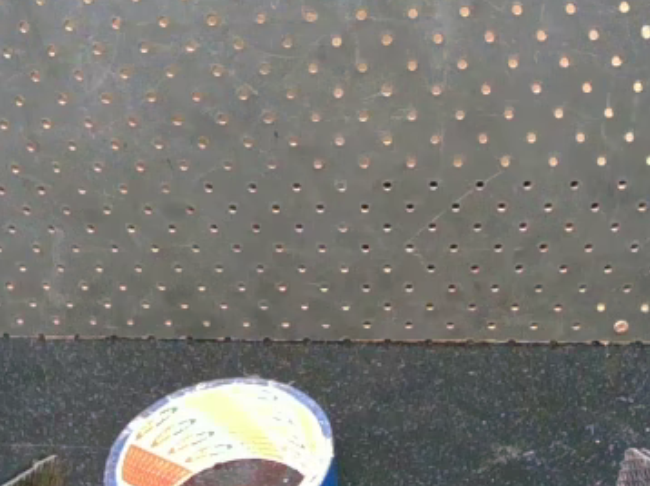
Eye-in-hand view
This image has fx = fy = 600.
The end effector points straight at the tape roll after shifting sixty-three millimetres left and one hundred forty-nine millimetres down.
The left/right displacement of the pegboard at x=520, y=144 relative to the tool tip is ninety millimetres right.
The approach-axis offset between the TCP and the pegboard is two hundred thirty-nine millimetres.
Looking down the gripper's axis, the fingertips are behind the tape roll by one hundred forty-four millimetres.
